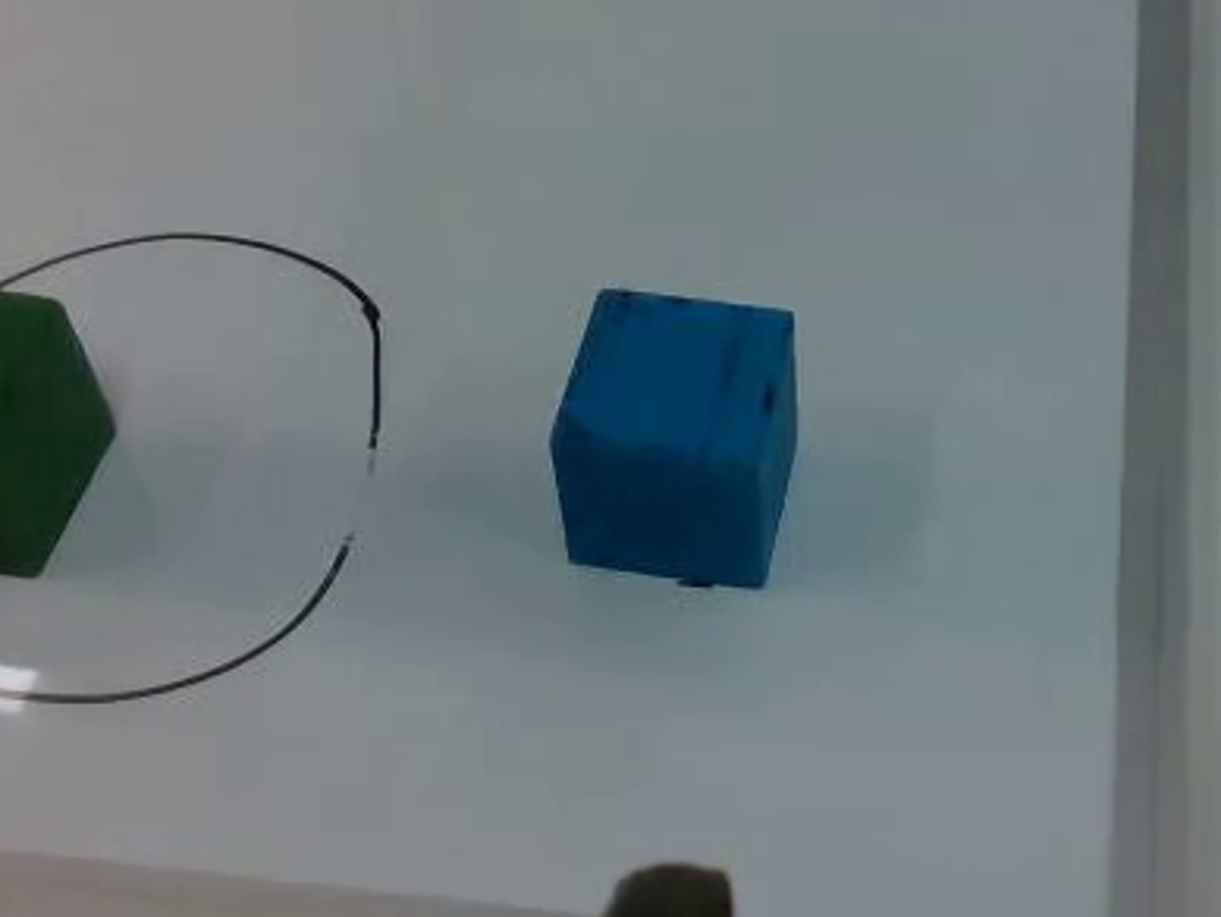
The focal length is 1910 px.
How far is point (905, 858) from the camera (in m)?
0.419
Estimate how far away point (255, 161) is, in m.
0.570
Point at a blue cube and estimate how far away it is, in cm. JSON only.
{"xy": [676, 428], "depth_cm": 43.2}
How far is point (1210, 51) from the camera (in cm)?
61.0
